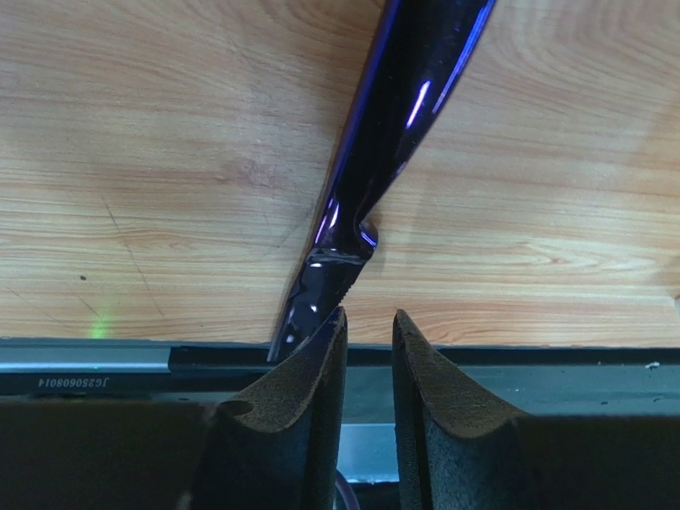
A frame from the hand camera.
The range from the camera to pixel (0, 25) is 8.4 centimeters.
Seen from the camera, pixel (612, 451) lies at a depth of 3.0 centimeters.
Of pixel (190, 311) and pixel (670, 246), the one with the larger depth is pixel (190, 311).
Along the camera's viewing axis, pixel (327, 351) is 10.3 centimeters out.
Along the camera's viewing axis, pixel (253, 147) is 10.9 centimeters out.
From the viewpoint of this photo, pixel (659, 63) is 8.6 centimeters away.
